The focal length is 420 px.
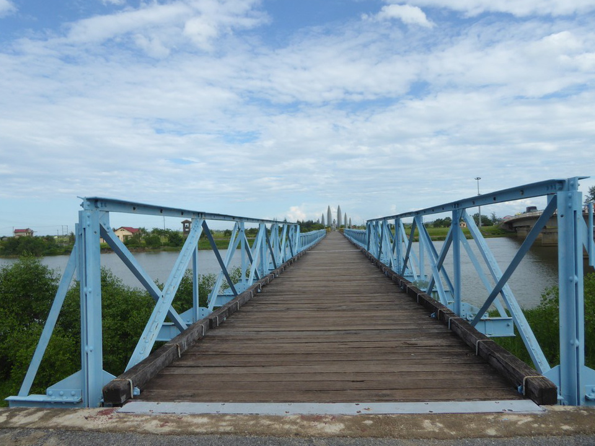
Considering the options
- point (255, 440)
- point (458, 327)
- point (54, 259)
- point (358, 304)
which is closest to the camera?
point (255, 440)

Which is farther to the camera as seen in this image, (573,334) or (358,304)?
(358,304)

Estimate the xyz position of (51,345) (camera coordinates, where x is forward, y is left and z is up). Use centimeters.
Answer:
(993, 586, -292)

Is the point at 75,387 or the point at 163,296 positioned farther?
the point at 163,296

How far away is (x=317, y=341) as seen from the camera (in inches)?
152

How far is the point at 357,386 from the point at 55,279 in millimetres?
15555

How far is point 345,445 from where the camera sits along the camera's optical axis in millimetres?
1981

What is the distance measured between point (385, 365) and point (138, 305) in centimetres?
1342

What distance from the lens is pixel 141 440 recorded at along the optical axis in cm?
205

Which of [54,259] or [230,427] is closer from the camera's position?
[230,427]

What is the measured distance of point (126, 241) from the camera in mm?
32052

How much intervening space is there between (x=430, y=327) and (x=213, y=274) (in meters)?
17.9

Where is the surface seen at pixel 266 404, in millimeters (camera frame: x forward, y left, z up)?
(2472, 185, -1072)

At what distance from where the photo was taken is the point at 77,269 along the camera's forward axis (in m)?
2.50

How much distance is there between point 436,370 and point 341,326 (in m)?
1.48

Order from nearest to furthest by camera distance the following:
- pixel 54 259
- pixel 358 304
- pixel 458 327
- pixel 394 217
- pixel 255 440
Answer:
pixel 255 440, pixel 458 327, pixel 358 304, pixel 394 217, pixel 54 259

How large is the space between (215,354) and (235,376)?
0.56 metres

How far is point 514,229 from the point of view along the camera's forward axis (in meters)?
44.1

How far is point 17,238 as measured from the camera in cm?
3721

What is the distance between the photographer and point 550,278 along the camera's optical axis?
54.7 feet

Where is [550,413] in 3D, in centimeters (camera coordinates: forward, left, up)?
(220, -132, -100)

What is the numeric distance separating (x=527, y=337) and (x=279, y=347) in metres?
1.95

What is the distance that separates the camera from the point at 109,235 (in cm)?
260
